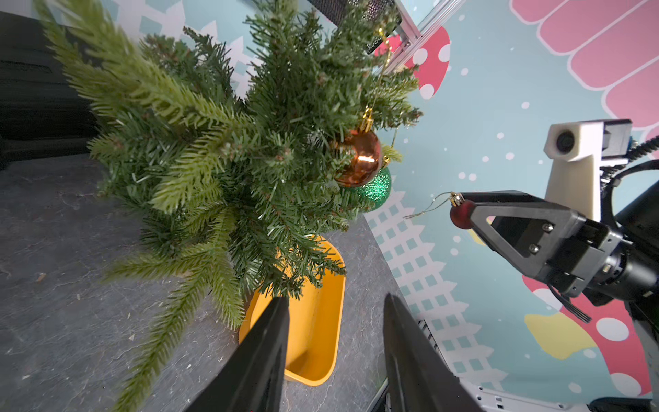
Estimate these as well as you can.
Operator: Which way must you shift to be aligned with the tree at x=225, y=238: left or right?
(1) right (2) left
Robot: (2)
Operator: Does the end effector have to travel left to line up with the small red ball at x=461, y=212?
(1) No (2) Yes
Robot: (1)
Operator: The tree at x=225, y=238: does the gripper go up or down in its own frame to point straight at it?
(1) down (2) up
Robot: (1)
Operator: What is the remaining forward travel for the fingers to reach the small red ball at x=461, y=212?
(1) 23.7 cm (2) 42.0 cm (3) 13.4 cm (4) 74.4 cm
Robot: (3)
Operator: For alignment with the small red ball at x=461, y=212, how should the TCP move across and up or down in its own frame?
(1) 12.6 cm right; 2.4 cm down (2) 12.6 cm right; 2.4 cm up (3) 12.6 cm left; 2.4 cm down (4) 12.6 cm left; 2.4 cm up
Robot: (1)
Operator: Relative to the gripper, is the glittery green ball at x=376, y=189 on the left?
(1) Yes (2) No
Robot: (2)
